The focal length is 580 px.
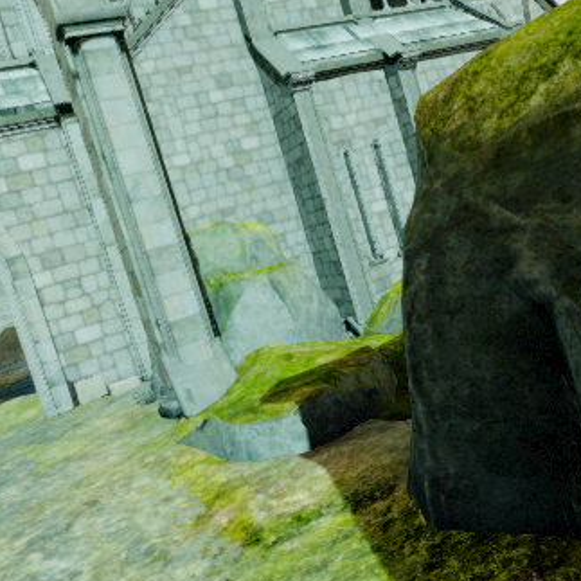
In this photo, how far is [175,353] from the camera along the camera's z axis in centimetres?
835

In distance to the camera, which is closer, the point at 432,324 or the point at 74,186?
the point at 432,324

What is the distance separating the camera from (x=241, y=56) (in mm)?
14664

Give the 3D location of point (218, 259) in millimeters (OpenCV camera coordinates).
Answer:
(-1290, -566, 10234)

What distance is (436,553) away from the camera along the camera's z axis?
3.54 m

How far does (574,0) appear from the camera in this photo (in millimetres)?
4032

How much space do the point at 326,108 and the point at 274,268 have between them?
21.5 feet

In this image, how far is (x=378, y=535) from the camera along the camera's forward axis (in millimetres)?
3909

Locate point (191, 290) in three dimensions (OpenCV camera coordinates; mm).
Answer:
(-1449, -18, 8382)

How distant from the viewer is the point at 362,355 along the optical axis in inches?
292

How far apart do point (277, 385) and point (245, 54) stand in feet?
35.9

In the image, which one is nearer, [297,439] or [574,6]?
[574,6]

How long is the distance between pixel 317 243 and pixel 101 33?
7954mm

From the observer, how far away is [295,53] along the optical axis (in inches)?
559

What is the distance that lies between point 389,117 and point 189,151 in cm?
535

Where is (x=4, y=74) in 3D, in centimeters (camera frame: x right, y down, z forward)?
(-593, -449, 1173)

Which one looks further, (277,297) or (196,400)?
(277,297)

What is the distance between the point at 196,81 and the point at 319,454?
11.3 m

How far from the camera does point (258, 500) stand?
16.2ft

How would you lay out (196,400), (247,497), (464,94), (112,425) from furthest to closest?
1. (112,425)
2. (196,400)
3. (247,497)
4. (464,94)

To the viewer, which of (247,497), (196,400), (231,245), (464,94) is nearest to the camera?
(464,94)

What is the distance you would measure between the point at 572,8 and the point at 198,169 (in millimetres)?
11174

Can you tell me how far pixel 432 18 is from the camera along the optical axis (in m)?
16.2
